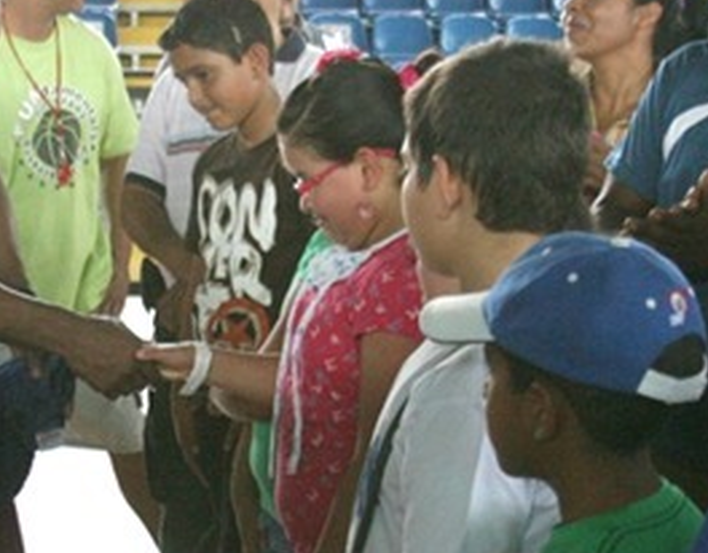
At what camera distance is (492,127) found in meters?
1.97

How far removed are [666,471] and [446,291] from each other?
2.71ft

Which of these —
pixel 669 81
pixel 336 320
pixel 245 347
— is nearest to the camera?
pixel 336 320

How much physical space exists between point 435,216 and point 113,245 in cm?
298

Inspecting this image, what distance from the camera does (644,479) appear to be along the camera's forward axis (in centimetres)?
173

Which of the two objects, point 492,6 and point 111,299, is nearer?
point 111,299

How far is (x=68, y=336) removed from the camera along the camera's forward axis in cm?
274

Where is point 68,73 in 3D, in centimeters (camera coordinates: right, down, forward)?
(-70, -49, 443)

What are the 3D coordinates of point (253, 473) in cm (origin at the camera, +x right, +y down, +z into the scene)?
(-16, 32, 286)

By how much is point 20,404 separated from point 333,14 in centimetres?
836

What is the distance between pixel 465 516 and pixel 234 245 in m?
1.63

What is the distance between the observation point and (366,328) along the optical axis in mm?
2312

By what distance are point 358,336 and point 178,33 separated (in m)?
1.40

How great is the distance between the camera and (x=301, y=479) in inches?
96.0

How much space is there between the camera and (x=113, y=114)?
4561mm

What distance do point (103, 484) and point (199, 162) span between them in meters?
2.56

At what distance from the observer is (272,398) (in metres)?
2.62

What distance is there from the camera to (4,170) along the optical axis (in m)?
4.25

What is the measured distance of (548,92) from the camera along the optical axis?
200 cm

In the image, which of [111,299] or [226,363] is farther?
[111,299]

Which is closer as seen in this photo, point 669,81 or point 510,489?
point 510,489

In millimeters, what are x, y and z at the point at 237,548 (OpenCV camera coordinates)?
(-206, 480, 3121)

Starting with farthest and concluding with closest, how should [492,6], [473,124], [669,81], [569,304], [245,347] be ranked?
1. [492,6]
2. [245,347]
3. [669,81]
4. [473,124]
5. [569,304]
